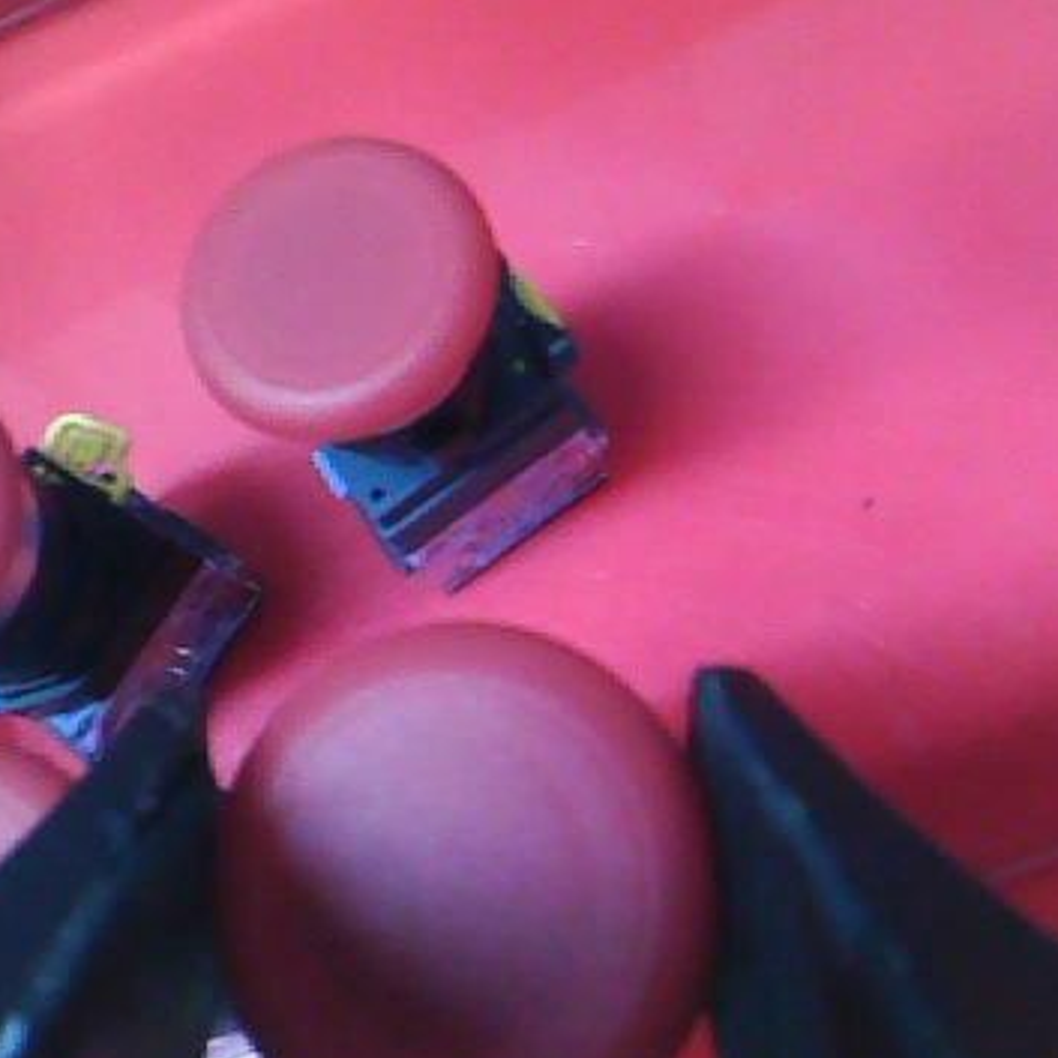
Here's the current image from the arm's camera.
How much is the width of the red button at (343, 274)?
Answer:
3.7 centimeters
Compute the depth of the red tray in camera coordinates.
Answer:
24.6 centimeters
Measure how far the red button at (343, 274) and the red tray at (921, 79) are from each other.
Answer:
12.3 centimeters
